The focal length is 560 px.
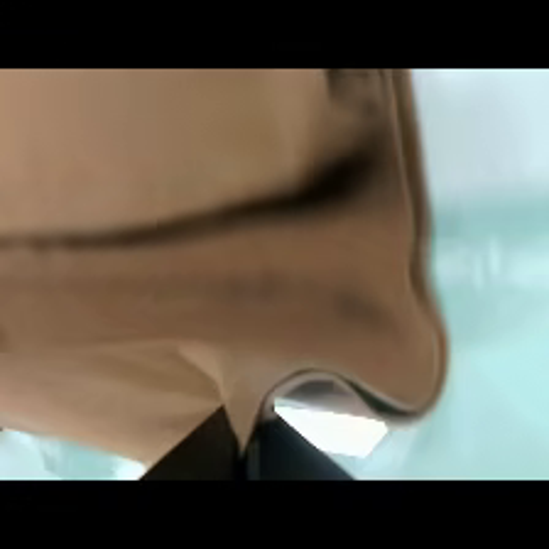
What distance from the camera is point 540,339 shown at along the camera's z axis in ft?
0.578

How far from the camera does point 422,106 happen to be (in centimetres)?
17.5

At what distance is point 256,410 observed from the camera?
7.26 inches

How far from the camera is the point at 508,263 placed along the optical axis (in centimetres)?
17.5

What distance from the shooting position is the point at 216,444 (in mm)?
152

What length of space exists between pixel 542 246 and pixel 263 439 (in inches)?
3.91

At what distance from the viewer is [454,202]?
0.596ft

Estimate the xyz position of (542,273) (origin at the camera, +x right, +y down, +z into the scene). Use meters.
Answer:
(0.091, -0.009, 0.168)

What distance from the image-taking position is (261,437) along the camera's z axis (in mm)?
161

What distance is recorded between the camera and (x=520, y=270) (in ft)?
0.568

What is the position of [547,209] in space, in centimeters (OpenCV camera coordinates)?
(8.8, -2.7, 16.1)

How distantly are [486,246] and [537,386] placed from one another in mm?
49

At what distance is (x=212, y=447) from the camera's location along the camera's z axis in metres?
0.150

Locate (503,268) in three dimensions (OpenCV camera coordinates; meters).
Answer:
(0.083, -0.012, 0.177)
